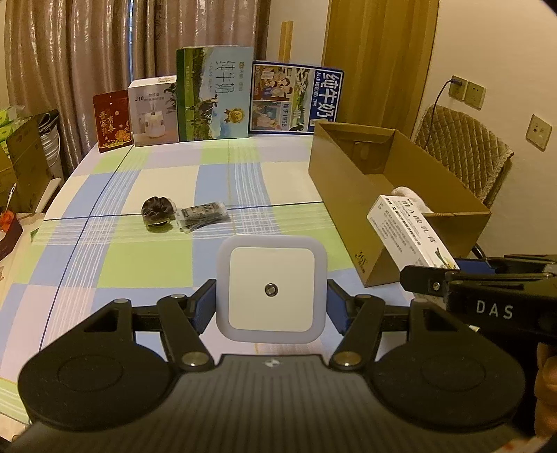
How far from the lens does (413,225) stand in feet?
0.602

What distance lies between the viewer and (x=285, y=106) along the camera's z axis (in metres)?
0.729

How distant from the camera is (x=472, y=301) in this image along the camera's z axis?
0.093 meters

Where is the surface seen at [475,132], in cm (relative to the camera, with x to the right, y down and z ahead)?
(69.3, -30.1, 64.4)

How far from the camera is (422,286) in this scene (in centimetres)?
14.7

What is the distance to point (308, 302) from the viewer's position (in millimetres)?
137

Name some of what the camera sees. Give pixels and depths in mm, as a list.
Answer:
- table (167,258): 367 mm

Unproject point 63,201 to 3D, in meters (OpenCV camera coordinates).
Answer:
(-0.464, -0.042, 0.439)

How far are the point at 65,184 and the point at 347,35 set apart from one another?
3.122ft

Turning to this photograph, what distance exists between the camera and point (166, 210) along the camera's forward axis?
42.2 centimetres

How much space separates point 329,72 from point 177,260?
66.6cm

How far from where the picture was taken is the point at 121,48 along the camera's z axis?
106.8 centimetres

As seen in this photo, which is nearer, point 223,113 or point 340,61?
point 223,113

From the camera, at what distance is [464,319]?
3.82 inches

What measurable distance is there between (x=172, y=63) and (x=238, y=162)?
1142 mm

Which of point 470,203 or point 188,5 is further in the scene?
point 188,5

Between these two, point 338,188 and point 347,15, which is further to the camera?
point 347,15

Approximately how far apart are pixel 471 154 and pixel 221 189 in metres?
0.813
